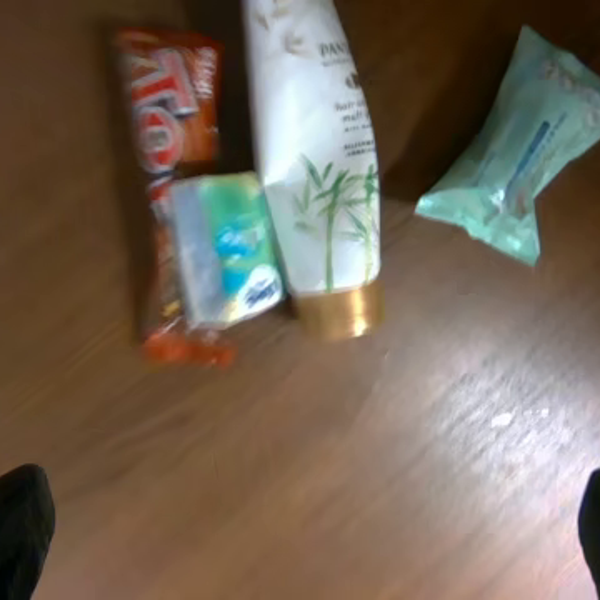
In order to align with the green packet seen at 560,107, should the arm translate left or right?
right
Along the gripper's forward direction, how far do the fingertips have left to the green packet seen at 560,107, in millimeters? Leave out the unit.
247
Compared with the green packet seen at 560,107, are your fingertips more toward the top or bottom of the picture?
bottom
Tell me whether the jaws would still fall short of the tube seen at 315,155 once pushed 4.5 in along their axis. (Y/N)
Y
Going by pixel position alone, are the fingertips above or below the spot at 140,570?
above
